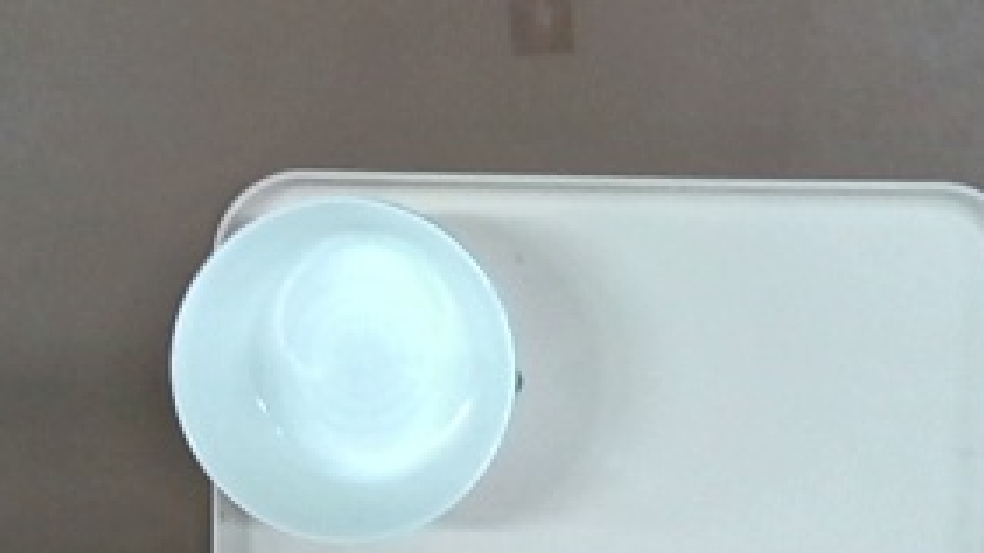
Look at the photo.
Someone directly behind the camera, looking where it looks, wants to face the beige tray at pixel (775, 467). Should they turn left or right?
right

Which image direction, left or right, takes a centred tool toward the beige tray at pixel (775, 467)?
right

